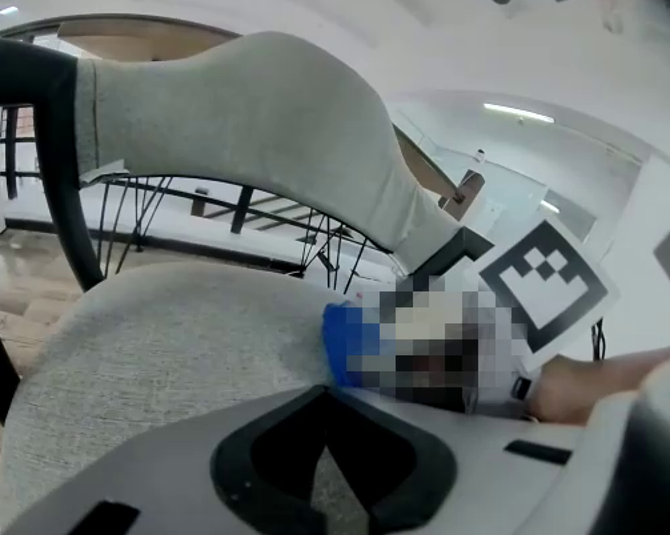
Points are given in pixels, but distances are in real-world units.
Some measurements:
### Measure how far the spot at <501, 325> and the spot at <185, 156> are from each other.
13.3 inches

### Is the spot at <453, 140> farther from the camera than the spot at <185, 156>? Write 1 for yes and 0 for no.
1

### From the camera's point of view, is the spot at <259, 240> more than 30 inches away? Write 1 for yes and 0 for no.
1

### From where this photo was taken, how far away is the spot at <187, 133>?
7.4 inches

